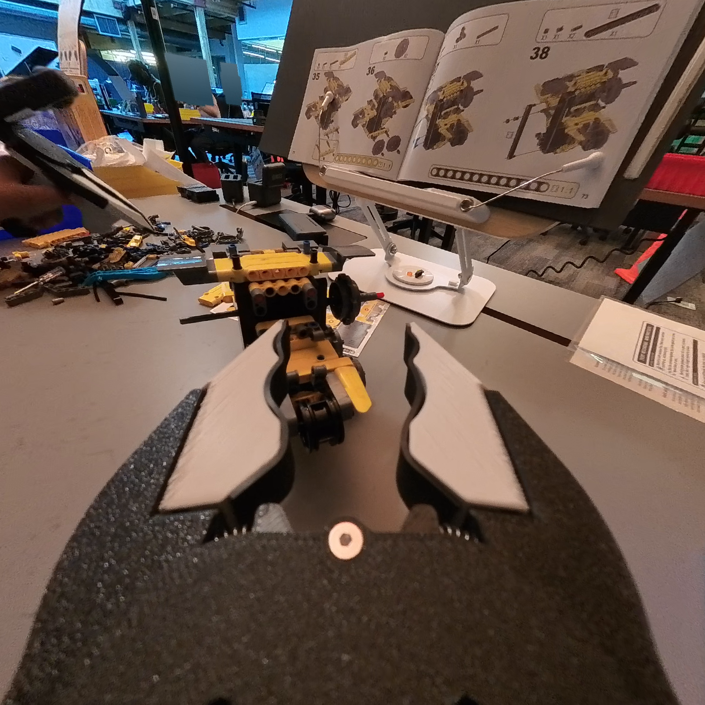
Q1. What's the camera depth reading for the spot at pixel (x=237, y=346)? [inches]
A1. 12.3 inches

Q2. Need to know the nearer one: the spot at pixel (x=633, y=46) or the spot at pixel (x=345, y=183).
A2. the spot at pixel (x=633, y=46)

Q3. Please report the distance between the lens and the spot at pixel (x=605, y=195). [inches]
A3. 8.6 inches

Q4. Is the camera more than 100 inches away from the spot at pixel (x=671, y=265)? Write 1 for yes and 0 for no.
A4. 0

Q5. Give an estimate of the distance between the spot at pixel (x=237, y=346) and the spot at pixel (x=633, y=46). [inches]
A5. 15.2 inches

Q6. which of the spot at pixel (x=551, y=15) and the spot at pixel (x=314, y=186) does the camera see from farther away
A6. the spot at pixel (x=314, y=186)

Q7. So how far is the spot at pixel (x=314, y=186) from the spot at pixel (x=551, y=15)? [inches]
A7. 132.2 inches

